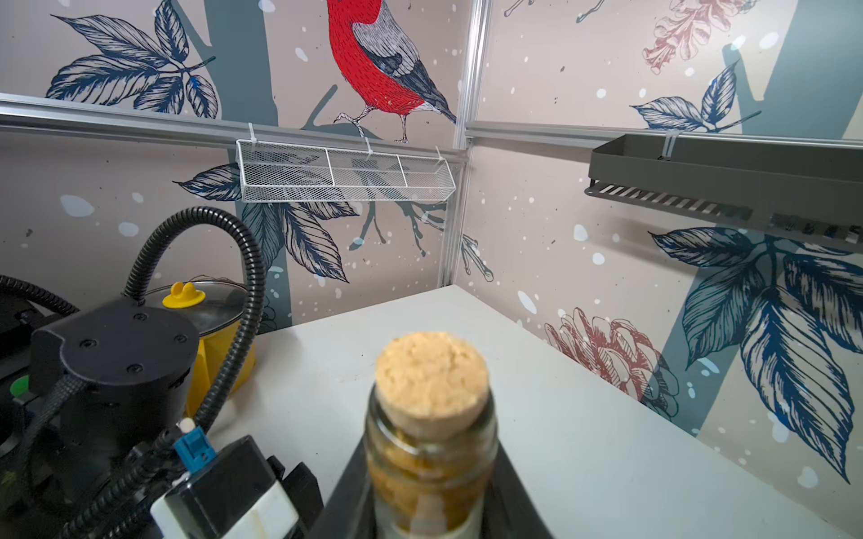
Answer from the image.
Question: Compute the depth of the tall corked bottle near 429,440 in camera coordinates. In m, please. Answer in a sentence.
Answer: Relative to the camera, the tall corked bottle near 429,440 sits at a depth of 0.059 metres.

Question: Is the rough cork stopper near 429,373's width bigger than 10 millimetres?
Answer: yes

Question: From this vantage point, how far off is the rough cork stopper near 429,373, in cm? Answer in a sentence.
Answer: The distance from the camera to the rough cork stopper near 429,373 is 6.4 centimetres.

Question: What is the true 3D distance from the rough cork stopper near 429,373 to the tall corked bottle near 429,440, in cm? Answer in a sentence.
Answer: The tall corked bottle near 429,440 lies at a distance from the rough cork stopper near 429,373 of about 1.2 centimetres.

